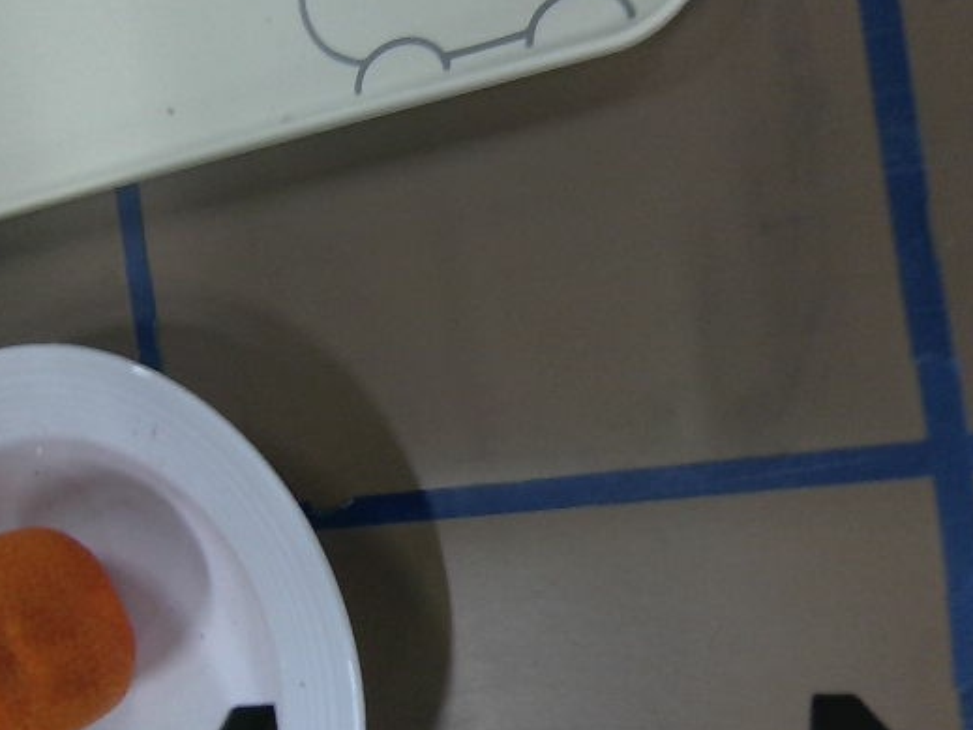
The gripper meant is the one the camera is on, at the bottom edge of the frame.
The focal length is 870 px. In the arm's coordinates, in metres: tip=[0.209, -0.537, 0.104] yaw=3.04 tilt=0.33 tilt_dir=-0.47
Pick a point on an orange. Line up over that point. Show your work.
Orange: pixel (6, 644)
Going straight down, the gripper lands at: (621, 600)
Gap right in the picture ~ -0.172 m
Gap up in the picture ~ -0.008 m
Picture right, in the arm's axes = (cos(yaw), sin(yaw)) = (cos(3.04), sin(3.04)) = (-0.995, 0.101)
Picture up, in the arm's axes = (-sin(yaw), cos(yaw)) = (-0.101, -0.995)
Move = gap right * picture right + gap up * picture up = -0.172 * (-0.995, 0.101) + (-0.008) * (-0.101, -0.995) = (0.172, -0.009) m
Goal = tip + move = (0.209, -0.537) + (0.172, -0.009) = (0.381, -0.546) m
Distance to move = sqrt(0.172**2 + (-0.009)**2) = 0.172 m
Lined up already (within 0.02 m)? 0.172 >= 0.02, so no
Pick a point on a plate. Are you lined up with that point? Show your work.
Plate: pixel (77, 441)
Going straight down, the gripper lands at: (621, 600)
Gap right in the picture ~ -0.171 m
Gap up in the picture ~ 0.050 m
Picture right, in the arm's axes = (cos(yaw), sin(yaw)) = (cos(3.04), sin(3.04)) = (-0.995, 0.101)
Picture up, in the arm's axes = (-sin(yaw), cos(yaw)) = (-0.101, -0.995)
Move = gap right * picture right + gap up * picture up = -0.171 * (-0.995, 0.101) + 0.050 * (-0.101, -0.995) = (0.165, -0.067) m
Goal = tip + move = (0.209, -0.537) + (0.165, -0.067) = (0.374, -0.604) m
Distance to move = sqrt(0.165**2 + (-0.067)**2) = 0.178 m
Lined up (within 0.02 m)? 0.178 >= 0.02, so no
